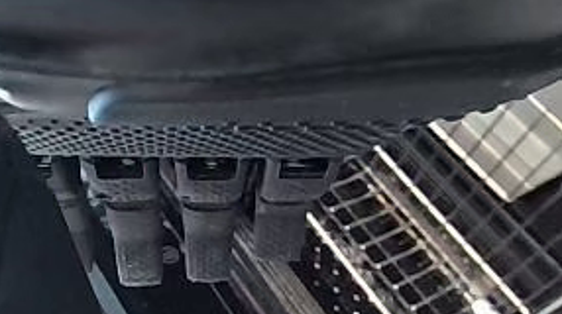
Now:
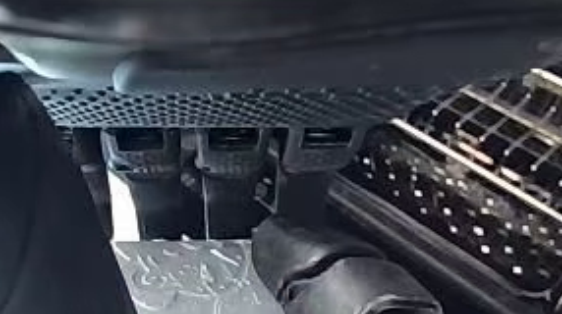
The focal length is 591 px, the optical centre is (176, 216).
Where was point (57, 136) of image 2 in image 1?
on the gripper
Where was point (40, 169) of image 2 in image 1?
on the gripper
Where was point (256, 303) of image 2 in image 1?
out of view
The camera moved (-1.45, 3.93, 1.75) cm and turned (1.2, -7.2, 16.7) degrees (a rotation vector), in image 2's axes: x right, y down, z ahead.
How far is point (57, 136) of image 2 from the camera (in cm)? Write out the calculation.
Same point in image 1: it moves with the camera, so can't triangulate
Depth by eye ≈ 6.2 cm
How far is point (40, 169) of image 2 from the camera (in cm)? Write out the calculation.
Same point in image 1: it moves with the camera, so can't triangulate
Depth by eye ≈ 5.7 cm
